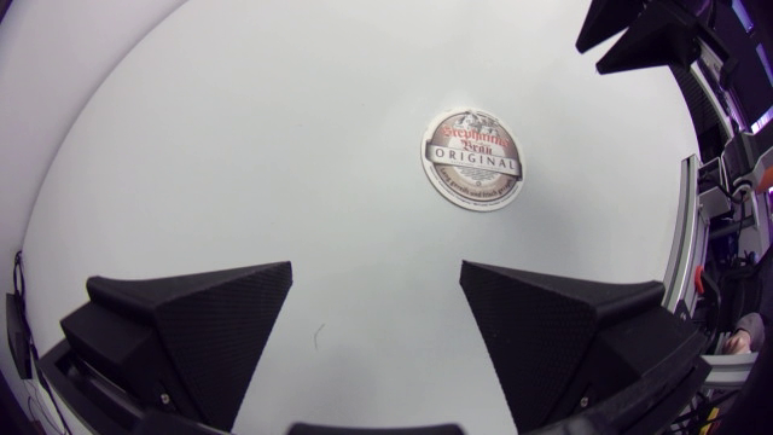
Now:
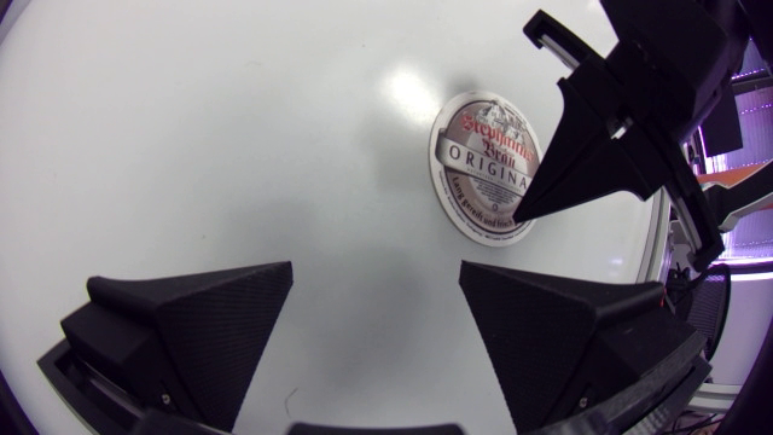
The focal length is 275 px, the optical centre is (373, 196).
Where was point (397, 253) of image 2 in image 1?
[406, 219]
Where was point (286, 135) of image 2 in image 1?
[331, 159]
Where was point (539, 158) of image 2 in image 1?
[515, 143]
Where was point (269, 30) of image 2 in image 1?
[312, 101]
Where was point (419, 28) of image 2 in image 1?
[406, 77]
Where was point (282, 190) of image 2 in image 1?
[331, 189]
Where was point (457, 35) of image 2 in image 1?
[435, 73]
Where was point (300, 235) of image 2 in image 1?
[343, 213]
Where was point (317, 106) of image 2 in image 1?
[347, 141]
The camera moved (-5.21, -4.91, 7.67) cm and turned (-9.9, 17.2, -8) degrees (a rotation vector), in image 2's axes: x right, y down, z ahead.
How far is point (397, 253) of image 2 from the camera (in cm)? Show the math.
Same point in image 1: (406, 219)
Lens distortion: small
Corrected for the turn = (406, 219) rotated by (9.9, -17.2, 8) degrees = (323, 170)
Disparity in y = 170 - 253 = -83 px
Pixels from centre = 170 - 196 = -26 px
Depth = (focal length × move down - pixels from centre × move ahead) / disparity = (275 × (-4.91) - (-26) × 7.67) / (-83) = (-1350.25 - (-199.42)) / (-83) = -1150.83 / (-83) = 13.9 cm
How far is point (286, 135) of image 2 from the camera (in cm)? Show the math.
Same point in image 1: (331, 159)
Lens distortion: small
Corrected for the turn = (331, 159) rotated by (9.9, -17.2, 8) degrees = (246, 90)
Disparity in y = 90 - 135 = -45 px
Pixels from centre = 90 - 196 = -106 px
Depth = (focal length × move down - pixels from centre × move ahead) / disparity = (275 × (-4.91) - (-106) × 7.67) / (-45) = (-1350.25 - (-813.02)) / (-45) = -537.23 / (-45) = 11.9 cm
